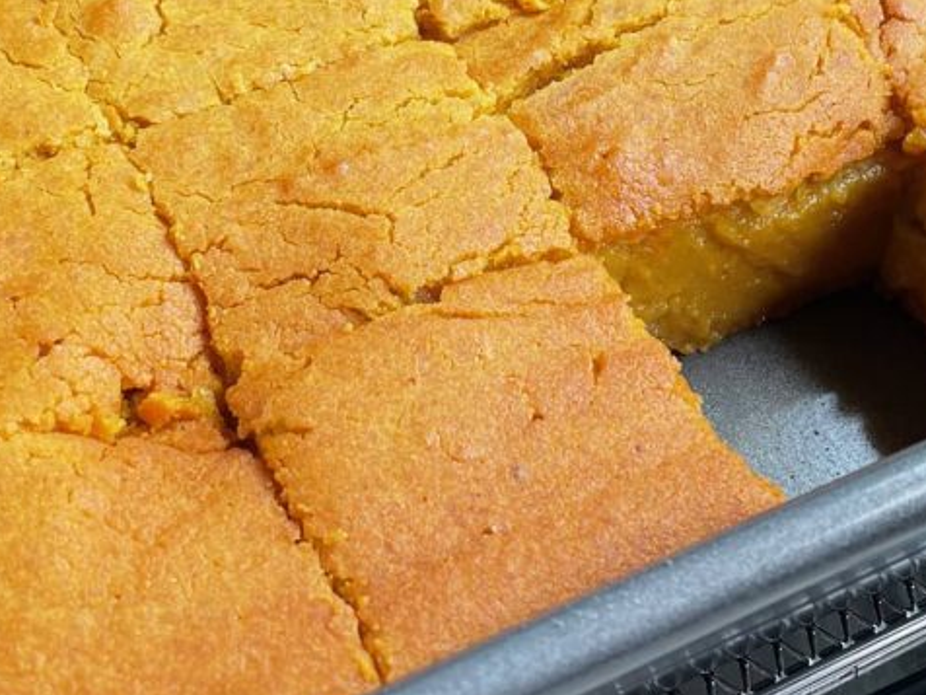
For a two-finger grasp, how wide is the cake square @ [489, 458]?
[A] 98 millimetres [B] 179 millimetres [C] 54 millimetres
C

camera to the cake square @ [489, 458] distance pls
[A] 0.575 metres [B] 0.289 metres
B

